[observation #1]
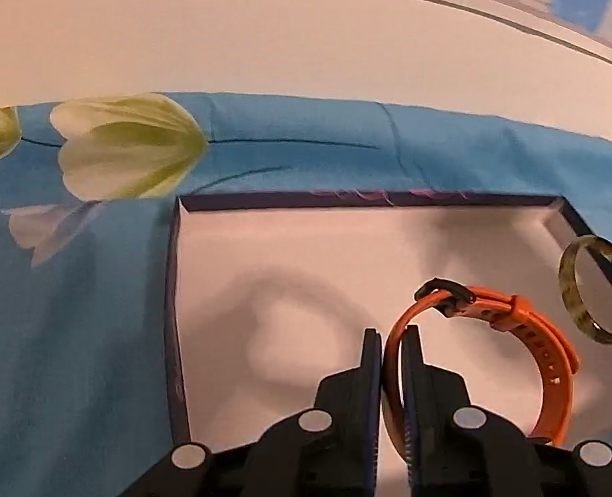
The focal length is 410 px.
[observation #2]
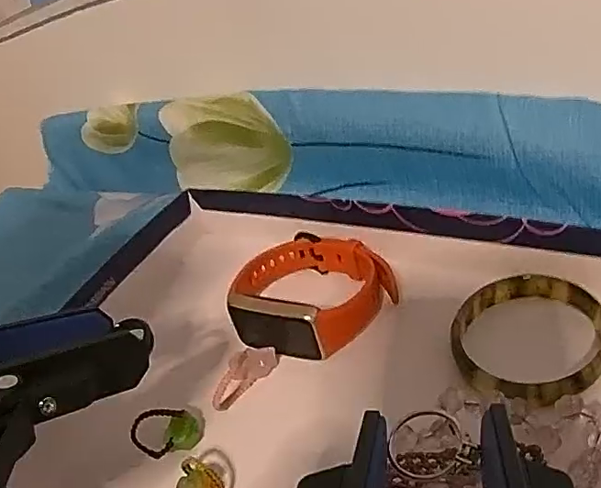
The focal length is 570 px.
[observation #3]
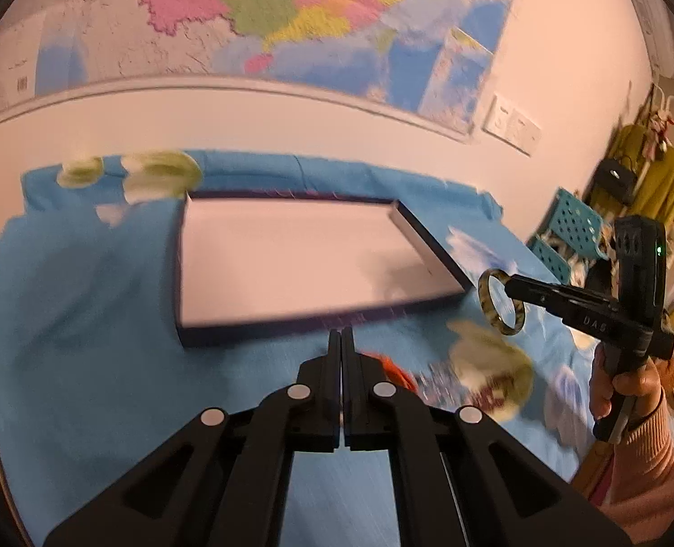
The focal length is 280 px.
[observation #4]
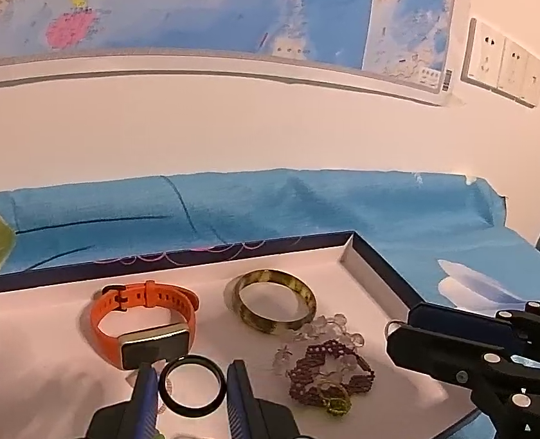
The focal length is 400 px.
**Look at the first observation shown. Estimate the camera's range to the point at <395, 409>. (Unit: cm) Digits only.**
10.6

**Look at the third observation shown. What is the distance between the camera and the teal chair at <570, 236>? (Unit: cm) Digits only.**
74.4

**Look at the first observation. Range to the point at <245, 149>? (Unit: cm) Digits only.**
29.9

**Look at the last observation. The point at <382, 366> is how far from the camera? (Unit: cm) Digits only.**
25.4

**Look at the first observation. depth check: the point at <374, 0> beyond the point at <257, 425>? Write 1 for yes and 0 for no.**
1

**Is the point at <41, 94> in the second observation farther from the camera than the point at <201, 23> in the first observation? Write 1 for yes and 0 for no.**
1

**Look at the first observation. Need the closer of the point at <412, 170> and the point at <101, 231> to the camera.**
point at <101, 231>

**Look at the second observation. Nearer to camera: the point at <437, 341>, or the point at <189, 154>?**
point at <437, 341>

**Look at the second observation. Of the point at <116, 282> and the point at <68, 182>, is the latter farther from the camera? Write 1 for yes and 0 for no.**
1

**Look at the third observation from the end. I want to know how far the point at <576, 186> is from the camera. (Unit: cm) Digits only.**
25.7

